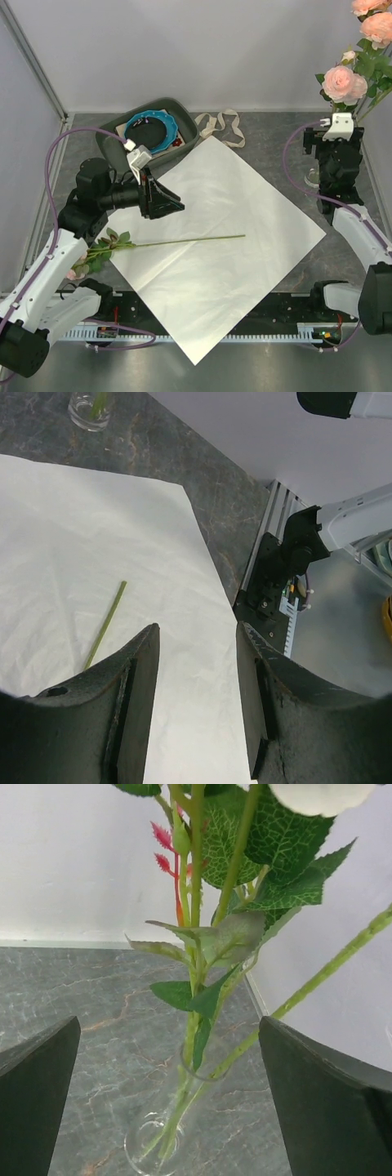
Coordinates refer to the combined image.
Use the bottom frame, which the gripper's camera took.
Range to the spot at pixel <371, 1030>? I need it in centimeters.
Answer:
Roughly 38.7 centimeters.
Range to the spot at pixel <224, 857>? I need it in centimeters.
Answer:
Roughly 11.9 centimeters.
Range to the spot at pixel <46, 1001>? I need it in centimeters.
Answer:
Roughly 43.7 centimeters.
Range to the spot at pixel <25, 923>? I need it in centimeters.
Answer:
Roughly 49.7 centimeters.
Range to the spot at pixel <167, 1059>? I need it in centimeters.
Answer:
Roughly 42.8 centimeters.
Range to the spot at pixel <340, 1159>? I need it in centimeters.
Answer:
Roughly 8.3 centimeters.
